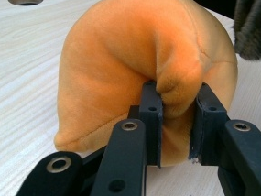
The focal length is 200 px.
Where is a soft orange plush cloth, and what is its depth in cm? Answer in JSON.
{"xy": [146, 59], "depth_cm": 9.0}
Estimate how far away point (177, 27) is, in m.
0.083
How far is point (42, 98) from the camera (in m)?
0.191
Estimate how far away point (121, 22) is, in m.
0.088
